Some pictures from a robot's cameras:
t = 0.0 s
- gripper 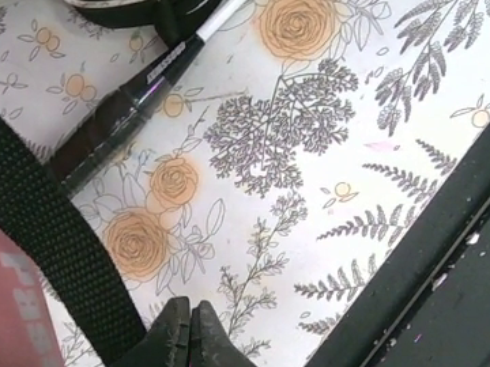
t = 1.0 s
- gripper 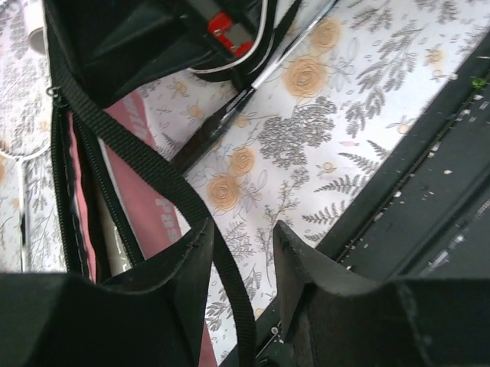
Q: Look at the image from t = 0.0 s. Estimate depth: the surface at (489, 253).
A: It's 26.6 centimeters away.
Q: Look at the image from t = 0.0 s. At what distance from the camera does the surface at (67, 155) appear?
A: Depth: 27.6 centimeters.
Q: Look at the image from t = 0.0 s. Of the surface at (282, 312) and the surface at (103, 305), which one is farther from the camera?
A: My answer is the surface at (282, 312).
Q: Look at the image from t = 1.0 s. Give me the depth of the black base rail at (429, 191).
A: Depth: 26.0 centimeters.
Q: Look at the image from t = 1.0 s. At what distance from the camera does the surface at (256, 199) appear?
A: Approximately 31.9 centimeters.
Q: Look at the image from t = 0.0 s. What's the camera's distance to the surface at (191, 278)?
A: Close to 28.7 centimeters.
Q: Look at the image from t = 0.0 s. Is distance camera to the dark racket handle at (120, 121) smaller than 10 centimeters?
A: No.
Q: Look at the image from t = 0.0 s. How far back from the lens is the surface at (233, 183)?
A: Estimated at 28.8 centimeters.
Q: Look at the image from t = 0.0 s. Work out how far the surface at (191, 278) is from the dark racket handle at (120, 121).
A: I'd say 9.2 centimeters.
